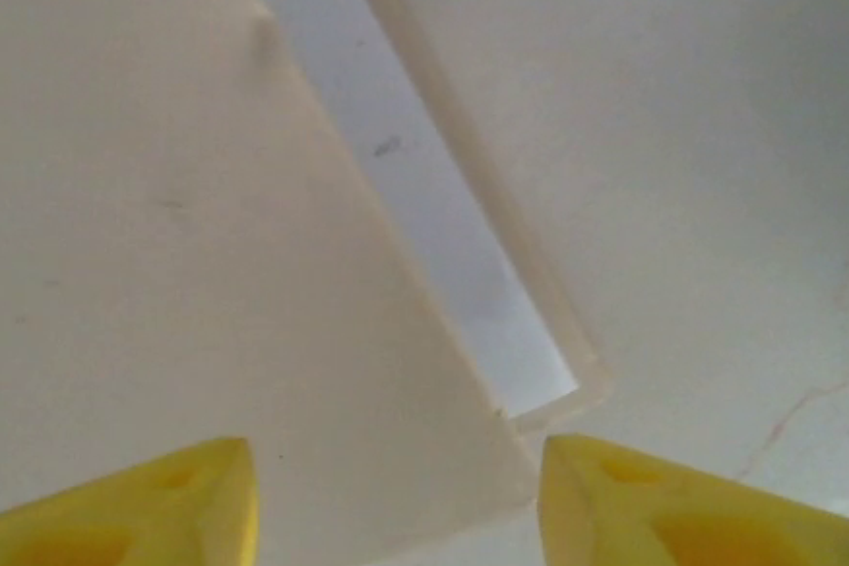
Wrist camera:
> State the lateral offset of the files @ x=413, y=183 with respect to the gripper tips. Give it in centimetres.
Right by 0.5 cm.
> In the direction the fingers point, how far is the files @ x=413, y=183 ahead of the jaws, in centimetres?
Roughly 9.6 cm.
